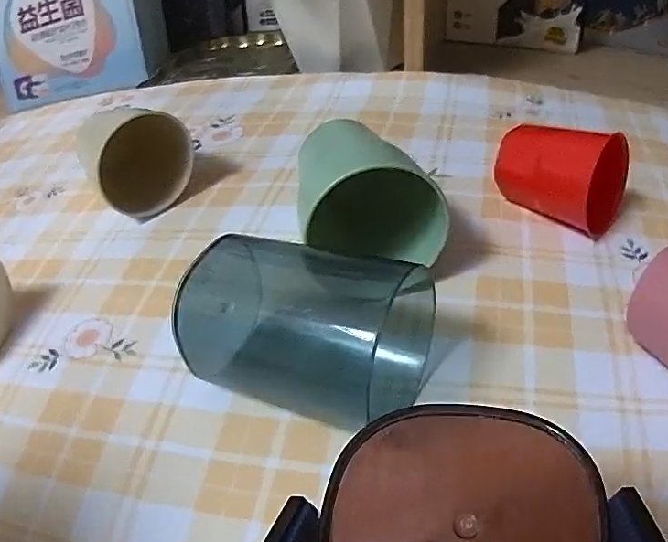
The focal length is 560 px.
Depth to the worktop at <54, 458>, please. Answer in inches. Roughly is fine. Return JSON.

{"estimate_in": 9}

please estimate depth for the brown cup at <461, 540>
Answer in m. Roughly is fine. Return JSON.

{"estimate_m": 0.10}

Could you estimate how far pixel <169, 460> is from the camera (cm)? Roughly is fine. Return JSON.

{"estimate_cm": 23}

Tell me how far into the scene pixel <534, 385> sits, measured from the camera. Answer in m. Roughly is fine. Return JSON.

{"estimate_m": 0.24}

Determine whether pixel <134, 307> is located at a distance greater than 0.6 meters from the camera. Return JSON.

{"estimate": false}

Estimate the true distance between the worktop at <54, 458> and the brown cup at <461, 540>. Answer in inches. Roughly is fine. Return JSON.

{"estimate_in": 8}

